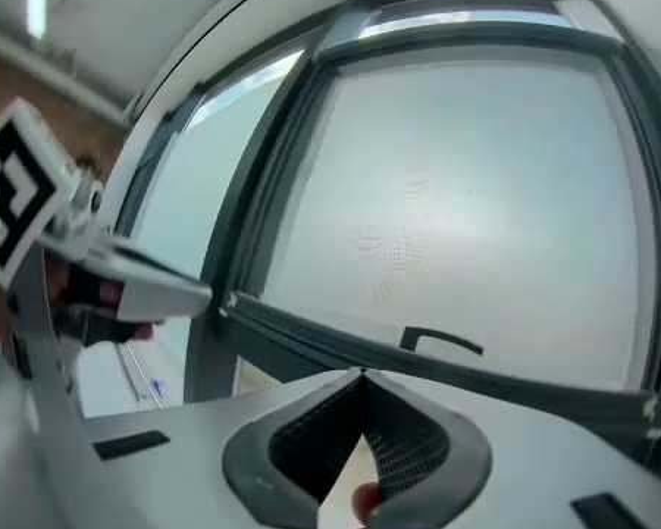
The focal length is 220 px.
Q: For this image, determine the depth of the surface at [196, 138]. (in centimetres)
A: Roughly 121 centimetres from the viewpoint.
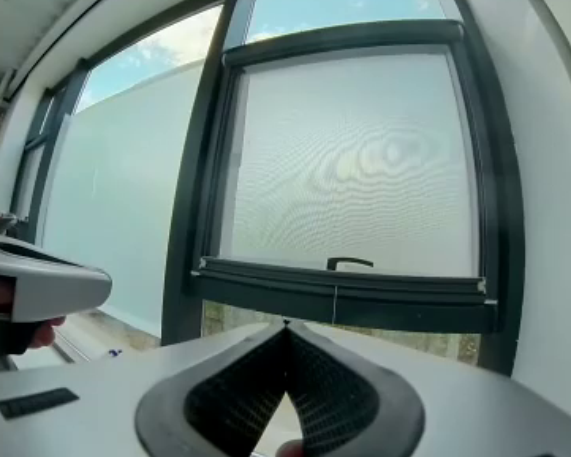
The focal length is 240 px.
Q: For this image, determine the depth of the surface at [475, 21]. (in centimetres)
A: Roughly 46 centimetres from the viewpoint.
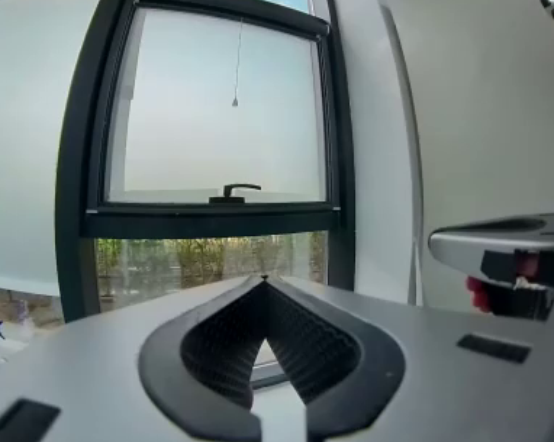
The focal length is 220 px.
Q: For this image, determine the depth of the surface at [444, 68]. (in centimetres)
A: Roughly 40 centimetres from the viewpoint.
